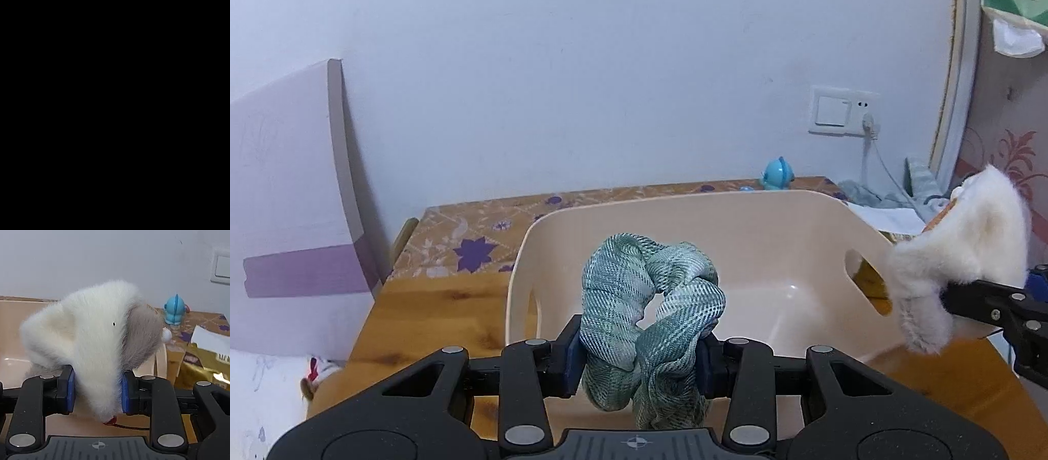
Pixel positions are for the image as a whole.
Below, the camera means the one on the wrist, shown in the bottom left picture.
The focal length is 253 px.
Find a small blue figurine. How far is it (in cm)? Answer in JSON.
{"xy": [175, 310], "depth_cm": 56.3}
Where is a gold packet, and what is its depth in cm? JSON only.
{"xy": [222, 365], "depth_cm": 34.0}
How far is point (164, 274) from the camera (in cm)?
63.0
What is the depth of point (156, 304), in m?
0.67
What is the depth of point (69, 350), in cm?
13.1
